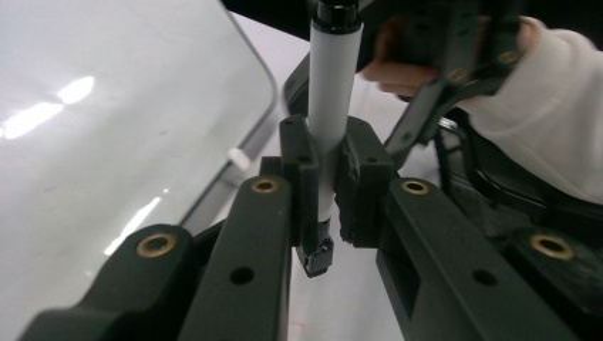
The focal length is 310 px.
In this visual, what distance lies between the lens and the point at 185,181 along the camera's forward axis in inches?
8.26

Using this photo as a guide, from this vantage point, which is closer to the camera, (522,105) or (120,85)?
(120,85)

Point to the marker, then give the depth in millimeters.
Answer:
[332, 93], 89 millimeters

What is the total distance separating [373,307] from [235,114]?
0.617ft

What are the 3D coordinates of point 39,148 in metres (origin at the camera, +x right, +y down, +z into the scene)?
(-0.130, -0.011, 0.151)

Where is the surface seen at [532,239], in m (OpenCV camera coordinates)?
(0.049, 0.015, 0.065)

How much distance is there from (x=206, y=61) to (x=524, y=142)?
256 mm

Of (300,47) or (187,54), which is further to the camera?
(300,47)

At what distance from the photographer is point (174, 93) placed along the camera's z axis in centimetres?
22.0

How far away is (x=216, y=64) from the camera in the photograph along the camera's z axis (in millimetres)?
259

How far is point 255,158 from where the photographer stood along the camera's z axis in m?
0.296

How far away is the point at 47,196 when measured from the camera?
5.87 inches

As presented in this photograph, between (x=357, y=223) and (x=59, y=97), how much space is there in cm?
17.1

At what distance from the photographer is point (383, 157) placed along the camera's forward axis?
0.088 metres

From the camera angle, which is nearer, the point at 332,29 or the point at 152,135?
the point at 332,29

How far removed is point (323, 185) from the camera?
110 millimetres

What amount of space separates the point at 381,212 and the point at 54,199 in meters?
0.157

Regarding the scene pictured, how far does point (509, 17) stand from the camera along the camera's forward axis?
158mm
